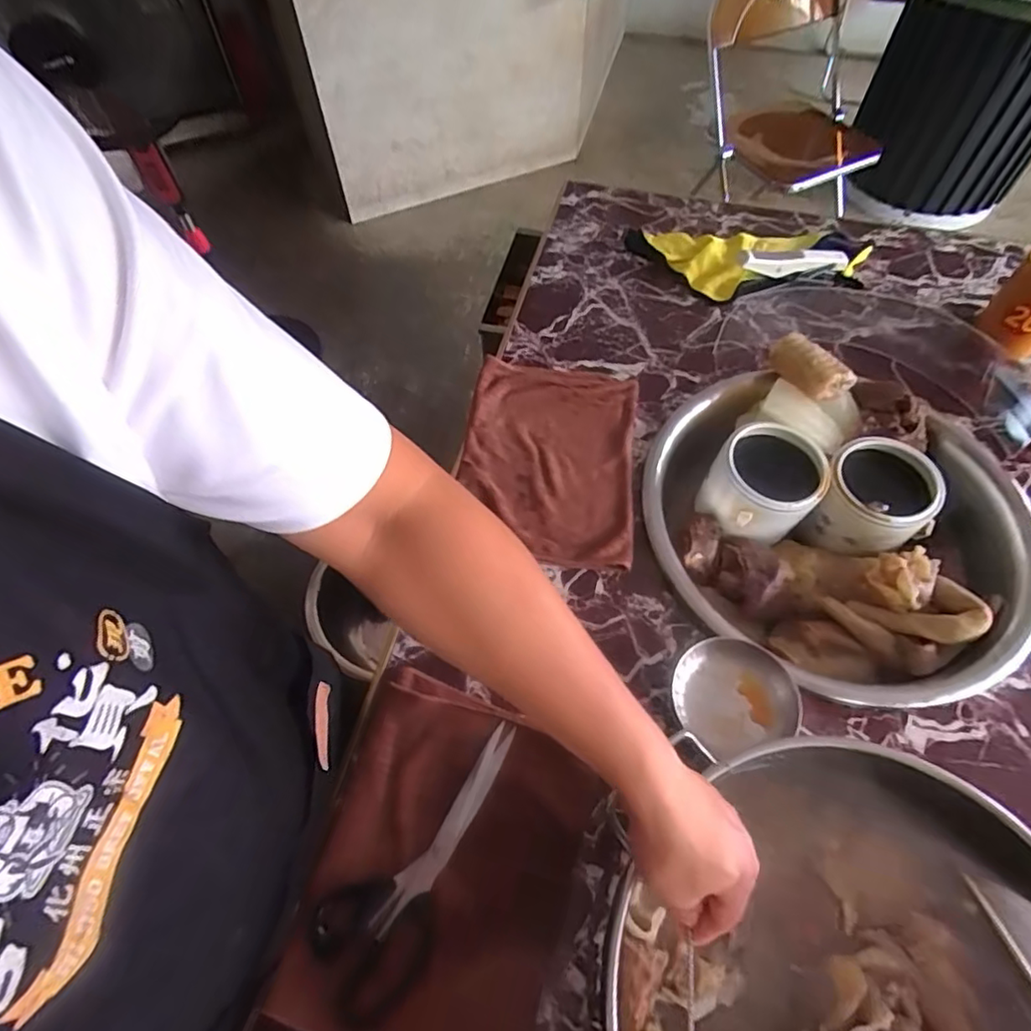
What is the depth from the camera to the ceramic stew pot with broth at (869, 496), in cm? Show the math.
Edge pixels: (907, 444), (847, 554)
Real span across the line of sight ~ 15.8 cm
Span in pixels = sqrt((907 - 847)**2 + (554 - 444)**2) = 125 px
Focal length ~ 600 px
Distance = focal length * real span / span in pixels = 600 * 15.8 / 125 = 75.8 cm
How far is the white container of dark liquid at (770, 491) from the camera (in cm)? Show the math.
Edge pixels: (796, 432), (733, 536)
Real span across the line of sight ~ 15.4 cm
Span in pixels = sqrt((796 - 733)**2 + (536 - 432)**2) = 122 px
Distance = focal length * real span / span in pixels = 600 * 15.4 / 122 = 75.7 cm
